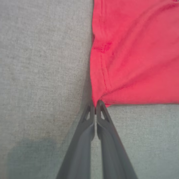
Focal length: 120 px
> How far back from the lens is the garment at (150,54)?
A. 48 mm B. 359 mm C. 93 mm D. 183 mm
D.
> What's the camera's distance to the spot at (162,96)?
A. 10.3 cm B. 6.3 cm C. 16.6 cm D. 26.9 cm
C.
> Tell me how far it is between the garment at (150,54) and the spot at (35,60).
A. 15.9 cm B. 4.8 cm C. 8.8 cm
A.
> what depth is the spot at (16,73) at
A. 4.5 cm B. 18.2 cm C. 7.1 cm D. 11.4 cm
D.
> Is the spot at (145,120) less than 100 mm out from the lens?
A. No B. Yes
A.
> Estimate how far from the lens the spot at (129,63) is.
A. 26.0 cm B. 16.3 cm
B.
